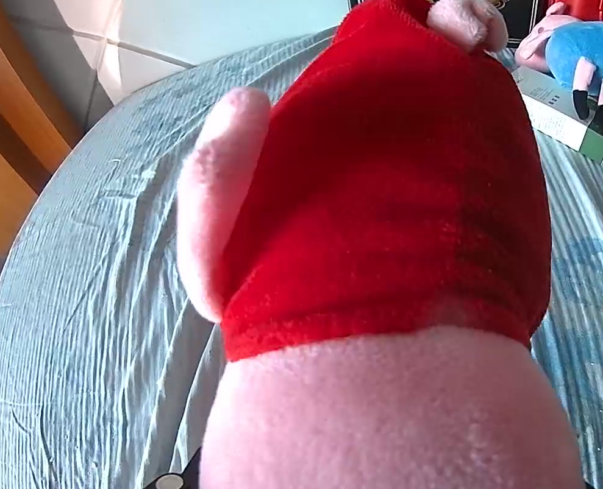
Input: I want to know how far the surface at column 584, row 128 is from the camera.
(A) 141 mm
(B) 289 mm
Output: B
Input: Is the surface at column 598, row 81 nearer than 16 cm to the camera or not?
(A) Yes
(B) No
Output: B
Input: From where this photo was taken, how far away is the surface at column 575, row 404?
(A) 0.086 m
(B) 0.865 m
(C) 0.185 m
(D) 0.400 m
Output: C
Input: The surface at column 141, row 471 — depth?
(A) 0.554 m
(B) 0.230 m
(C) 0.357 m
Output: B
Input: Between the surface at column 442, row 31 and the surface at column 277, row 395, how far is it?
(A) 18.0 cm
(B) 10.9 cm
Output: B
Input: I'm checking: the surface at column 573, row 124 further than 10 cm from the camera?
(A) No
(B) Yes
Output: B
